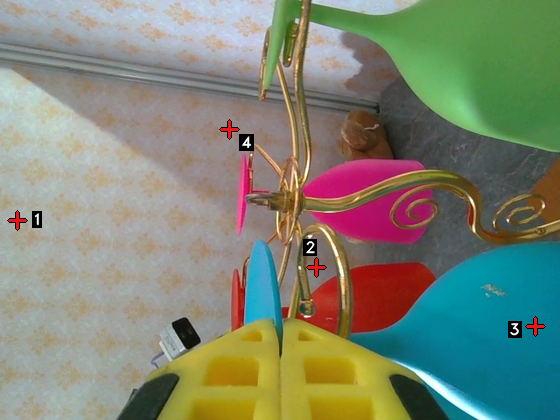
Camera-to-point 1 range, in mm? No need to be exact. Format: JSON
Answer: {"estimate_mm": 737}
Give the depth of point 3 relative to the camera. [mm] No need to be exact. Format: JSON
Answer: {"estimate_mm": 114}
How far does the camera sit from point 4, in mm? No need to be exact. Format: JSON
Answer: {"estimate_mm": 845}
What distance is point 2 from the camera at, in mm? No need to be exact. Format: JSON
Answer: {"estimate_mm": 851}
